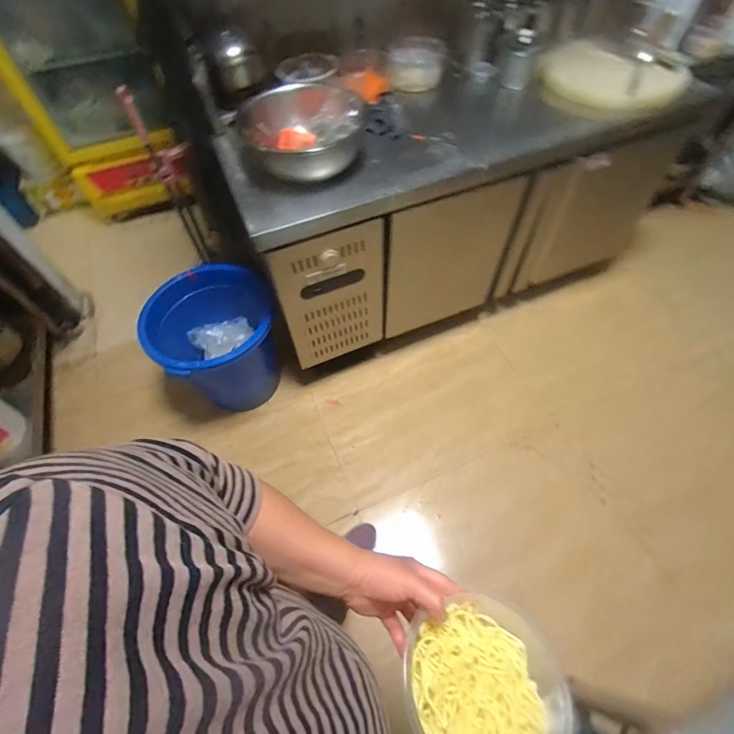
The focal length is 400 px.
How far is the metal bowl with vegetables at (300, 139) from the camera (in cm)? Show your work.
Edges: (236, 126), (364, 126)
Actual size ≈ 34.3 cm
Size in the image = 364 − 236 = 128 px
Depth = focal length × actual size / size in the image = 400 × 34.3 / 128 = 107.2 cm
